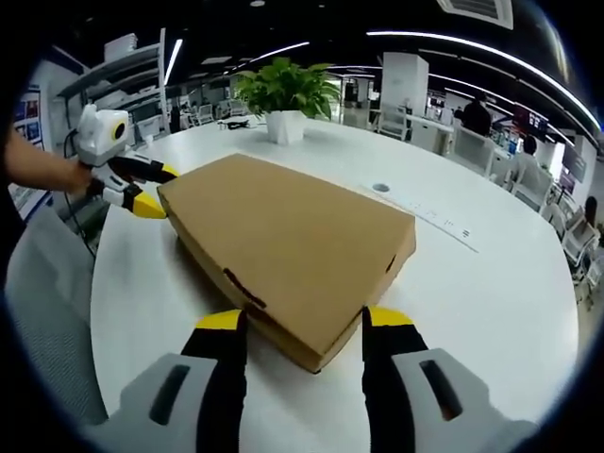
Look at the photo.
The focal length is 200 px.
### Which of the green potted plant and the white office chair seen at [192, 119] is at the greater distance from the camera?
the white office chair

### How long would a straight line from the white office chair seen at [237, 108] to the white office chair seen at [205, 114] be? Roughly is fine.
39 in

